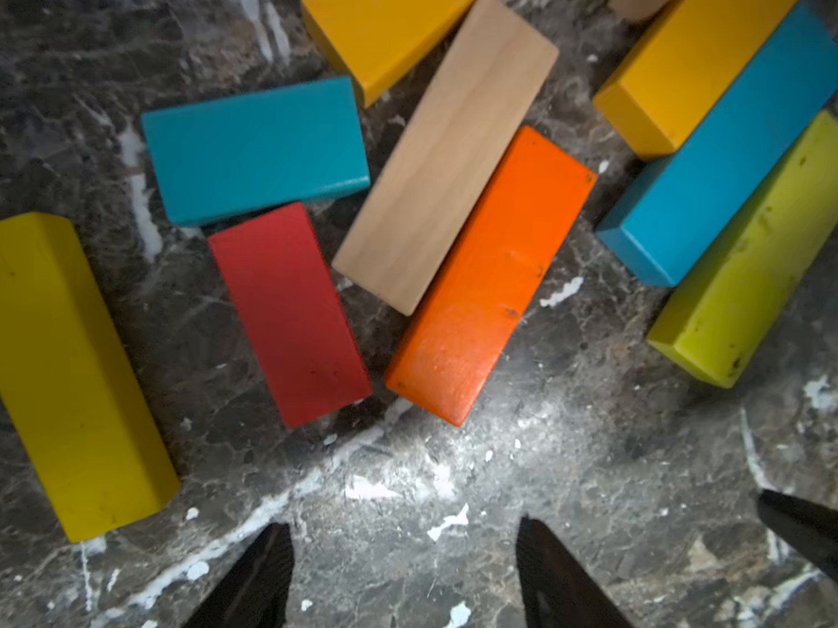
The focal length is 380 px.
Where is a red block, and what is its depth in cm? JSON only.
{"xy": [287, 312], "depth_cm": 11.6}
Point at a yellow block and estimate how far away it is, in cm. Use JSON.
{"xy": [53, 371], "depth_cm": 10.9}
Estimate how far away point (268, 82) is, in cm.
12.2
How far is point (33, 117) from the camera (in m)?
0.12
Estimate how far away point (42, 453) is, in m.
0.11
